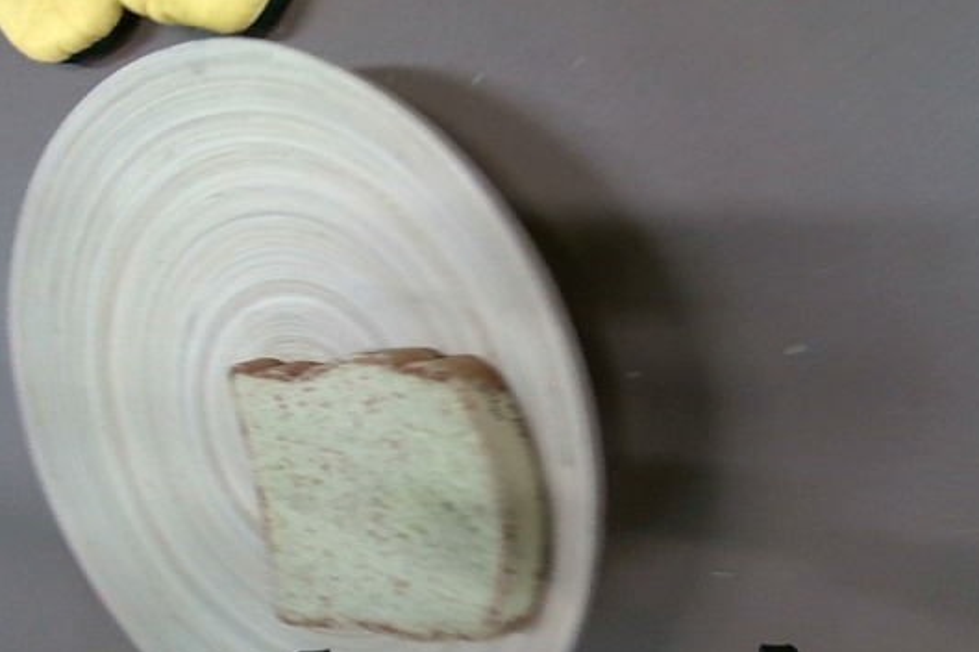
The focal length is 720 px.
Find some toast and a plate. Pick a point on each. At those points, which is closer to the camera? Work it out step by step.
Toast: pixel (387, 499), depth ~ 26.8 cm
Plate: pixel (165, 323), depth ~ 31.7 cm
Comparison: 26.8 < 31.7
Closer: toast
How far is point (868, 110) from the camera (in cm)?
20.9
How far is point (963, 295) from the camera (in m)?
0.211
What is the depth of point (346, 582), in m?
0.288
